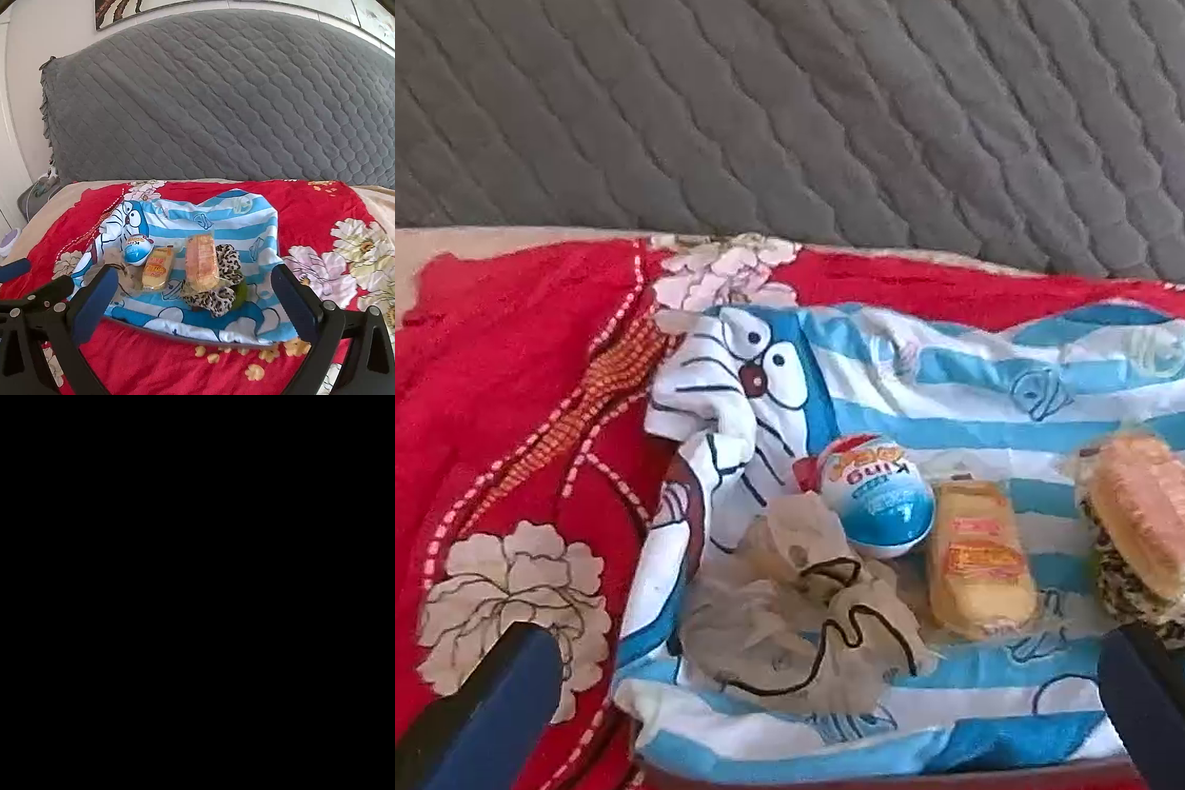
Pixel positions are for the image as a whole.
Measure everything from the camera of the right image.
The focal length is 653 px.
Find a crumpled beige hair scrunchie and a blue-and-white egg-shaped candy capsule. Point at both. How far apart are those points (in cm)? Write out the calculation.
Crumpled beige hair scrunchie: pixel (794, 615), depth ~ 22.6 cm
Blue-and-white egg-shaped candy capsule: pixel (873, 505), depth ~ 25.6 cm
Difference across the image ~ 4.7 cm
Depth difference = 25.6 - 22.6 = 3.0 cm
Total distance = sqrt(difference across the image**2 + depth difference**2) = sqrt(4.7**2 + 3.0**2) = 5.6 cm
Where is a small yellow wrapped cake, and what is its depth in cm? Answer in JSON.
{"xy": [978, 573], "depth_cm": 25.3}
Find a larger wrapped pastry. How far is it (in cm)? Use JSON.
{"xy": [1158, 526], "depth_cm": 23.2}
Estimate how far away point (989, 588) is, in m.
0.248
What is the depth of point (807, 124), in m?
0.485
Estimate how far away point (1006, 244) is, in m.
0.549
